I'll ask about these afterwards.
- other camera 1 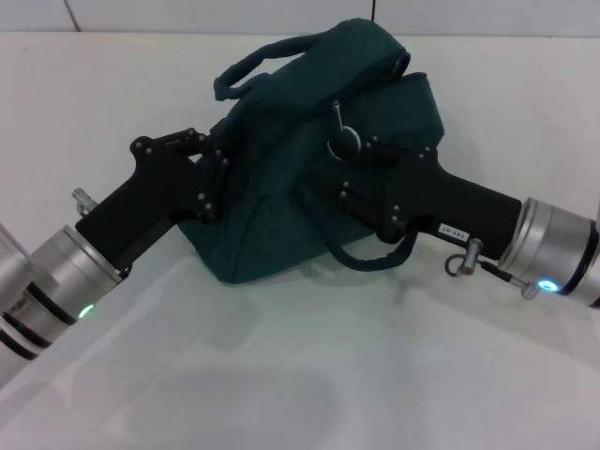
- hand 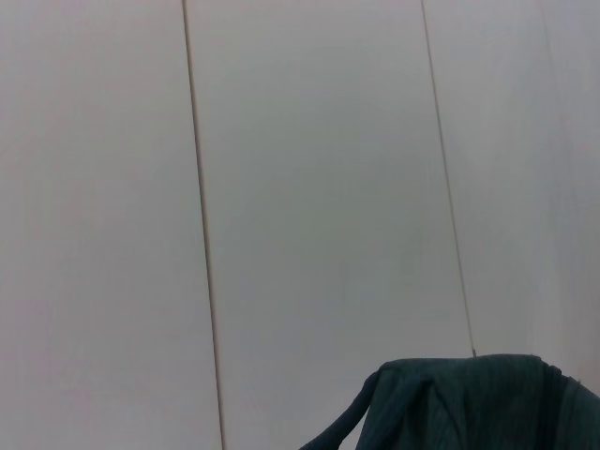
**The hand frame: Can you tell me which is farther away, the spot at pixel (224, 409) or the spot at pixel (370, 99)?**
The spot at pixel (370, 99)

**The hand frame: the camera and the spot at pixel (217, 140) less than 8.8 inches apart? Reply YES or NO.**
NO

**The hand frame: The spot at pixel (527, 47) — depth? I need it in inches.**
38.3 inches

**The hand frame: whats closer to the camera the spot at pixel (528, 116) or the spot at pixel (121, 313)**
The spot at pixel (121, 313)

